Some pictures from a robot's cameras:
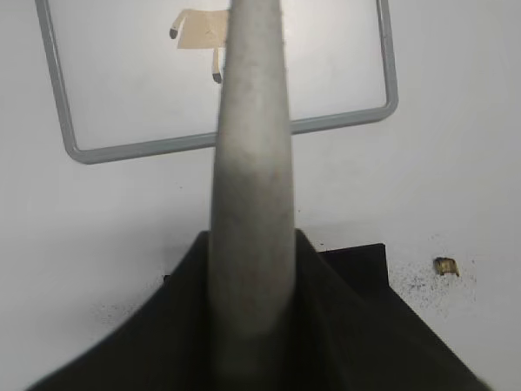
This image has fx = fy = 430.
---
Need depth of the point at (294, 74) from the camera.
284 millimetres.
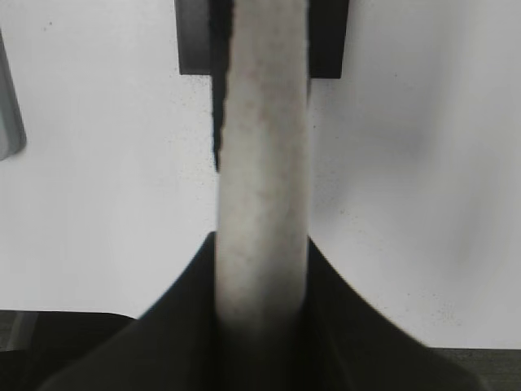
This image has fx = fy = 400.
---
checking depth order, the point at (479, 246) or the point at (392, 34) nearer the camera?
The point at (392, 34).
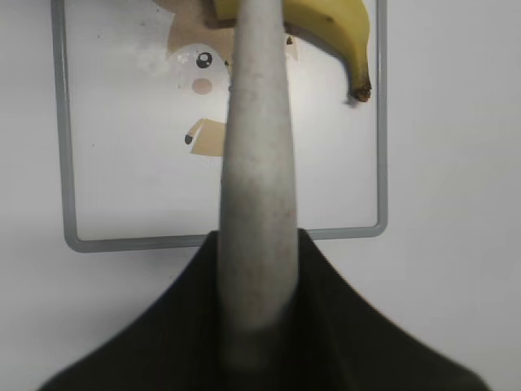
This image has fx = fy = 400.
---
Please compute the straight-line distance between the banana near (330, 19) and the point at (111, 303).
239 millimetres.
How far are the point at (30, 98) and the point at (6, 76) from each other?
20 millimetres.
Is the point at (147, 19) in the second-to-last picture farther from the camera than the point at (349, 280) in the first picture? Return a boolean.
False
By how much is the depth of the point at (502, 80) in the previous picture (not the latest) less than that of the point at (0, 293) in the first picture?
102 millimetres.
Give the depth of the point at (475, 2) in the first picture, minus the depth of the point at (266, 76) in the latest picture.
197 millimetres.
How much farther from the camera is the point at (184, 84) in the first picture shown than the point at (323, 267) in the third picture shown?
186 millimetres.
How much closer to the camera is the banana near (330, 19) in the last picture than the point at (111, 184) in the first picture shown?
42 millimetres.
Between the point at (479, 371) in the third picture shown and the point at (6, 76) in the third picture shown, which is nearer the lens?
The point at (6, 76) in the third picture shown.
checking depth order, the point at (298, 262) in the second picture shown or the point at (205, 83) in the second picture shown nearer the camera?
The point at (298, 262) in the second picture shown.
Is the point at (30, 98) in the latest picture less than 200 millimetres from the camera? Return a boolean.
False
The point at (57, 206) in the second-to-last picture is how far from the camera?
237 millimetres.
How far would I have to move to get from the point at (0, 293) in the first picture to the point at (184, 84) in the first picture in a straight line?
195 millimetres.
